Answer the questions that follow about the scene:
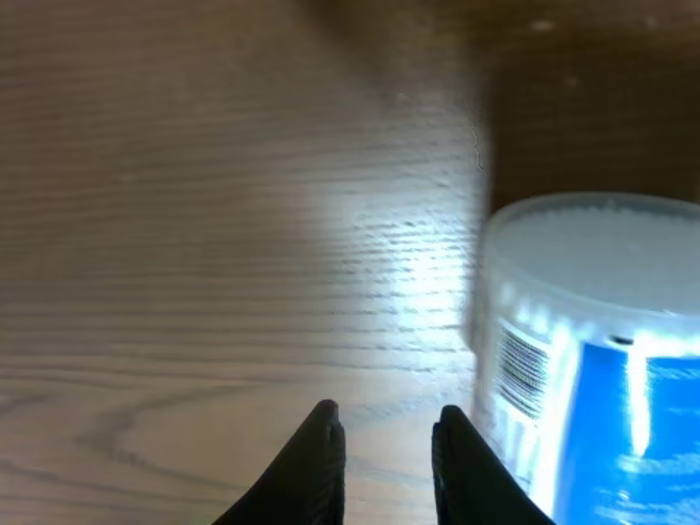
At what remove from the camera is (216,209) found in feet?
0.57

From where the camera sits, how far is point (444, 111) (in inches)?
5.61

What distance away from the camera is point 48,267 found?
7.88 inches

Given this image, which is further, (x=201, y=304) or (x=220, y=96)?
(x=201, y=304)

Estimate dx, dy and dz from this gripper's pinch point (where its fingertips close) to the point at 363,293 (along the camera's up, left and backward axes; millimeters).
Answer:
(22, 2, -85)

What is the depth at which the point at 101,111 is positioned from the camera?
0.16 meters

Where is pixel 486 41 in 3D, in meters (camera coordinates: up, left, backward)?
(0.063, -0.039, -0.131)

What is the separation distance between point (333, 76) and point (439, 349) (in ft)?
0.35

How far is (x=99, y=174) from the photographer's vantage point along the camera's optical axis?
6.89 inches

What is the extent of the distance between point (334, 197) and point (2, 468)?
10.10 inches

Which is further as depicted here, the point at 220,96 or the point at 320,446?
the point at 220,96

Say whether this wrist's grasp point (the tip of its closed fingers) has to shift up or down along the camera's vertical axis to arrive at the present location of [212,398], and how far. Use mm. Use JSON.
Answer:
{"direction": "down", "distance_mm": 28}

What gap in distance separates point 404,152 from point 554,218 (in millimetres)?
53

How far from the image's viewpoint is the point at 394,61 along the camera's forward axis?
138mm

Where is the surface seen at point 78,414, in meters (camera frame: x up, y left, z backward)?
(-0.075, 0.133, -0.243)

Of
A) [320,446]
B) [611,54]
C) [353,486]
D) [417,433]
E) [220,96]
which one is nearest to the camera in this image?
[320,446]

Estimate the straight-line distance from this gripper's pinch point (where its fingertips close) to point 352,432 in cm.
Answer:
13.1

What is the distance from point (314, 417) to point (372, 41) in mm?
106

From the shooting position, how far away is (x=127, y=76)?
0.16 metres

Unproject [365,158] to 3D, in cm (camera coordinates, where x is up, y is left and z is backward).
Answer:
(3.4, -0.5, -15.4)

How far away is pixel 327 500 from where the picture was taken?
0.08 meters

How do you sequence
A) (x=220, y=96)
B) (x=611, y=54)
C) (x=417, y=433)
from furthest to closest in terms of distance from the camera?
1. (x=417, y=433)
2. (x=220, y=96)
3. (x=611, y=54)

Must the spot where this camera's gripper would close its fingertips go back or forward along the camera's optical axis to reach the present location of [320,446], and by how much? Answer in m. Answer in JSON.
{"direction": "back", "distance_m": 0.020}

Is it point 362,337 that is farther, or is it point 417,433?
point 417,433

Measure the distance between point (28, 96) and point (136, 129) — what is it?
0.04 metres

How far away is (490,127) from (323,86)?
53 millimetres

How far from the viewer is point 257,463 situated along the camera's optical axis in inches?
9.41
